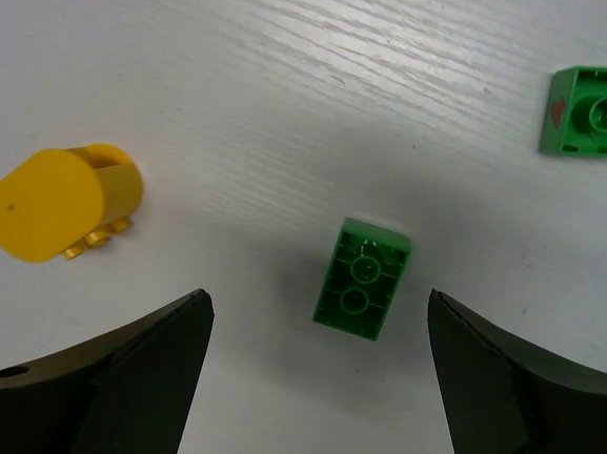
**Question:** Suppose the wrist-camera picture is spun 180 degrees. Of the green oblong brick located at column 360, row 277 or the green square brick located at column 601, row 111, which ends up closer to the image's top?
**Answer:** the green oblong brick

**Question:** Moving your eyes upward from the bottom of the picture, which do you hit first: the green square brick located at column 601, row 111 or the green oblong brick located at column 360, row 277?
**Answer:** the green oblong brick

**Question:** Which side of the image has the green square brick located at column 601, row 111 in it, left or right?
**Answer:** right

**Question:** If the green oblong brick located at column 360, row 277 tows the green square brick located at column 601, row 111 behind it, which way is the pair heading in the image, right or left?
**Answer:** left

